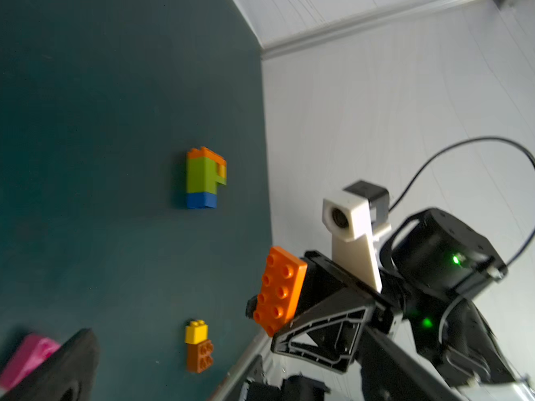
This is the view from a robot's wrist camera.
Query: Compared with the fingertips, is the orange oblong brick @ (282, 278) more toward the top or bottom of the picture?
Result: The orange oblong brick @ (282, 278) is closer to the top edge than the fingertips.
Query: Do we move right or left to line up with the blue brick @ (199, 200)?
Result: Left, no doubt.
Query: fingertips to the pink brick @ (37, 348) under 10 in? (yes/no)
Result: Yes.
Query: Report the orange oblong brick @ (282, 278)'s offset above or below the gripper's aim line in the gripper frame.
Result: Move 4.7 cm down.
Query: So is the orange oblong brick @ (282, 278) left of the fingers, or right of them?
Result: Pretty sure it's right.
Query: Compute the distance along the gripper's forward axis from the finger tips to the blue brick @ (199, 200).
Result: Close to 26.4 cm.
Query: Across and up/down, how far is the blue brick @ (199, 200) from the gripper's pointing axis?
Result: Move 4.4 cm left and 8.8 cm down.
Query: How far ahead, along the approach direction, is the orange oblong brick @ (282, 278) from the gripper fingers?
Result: Around 8.1 cm to go.
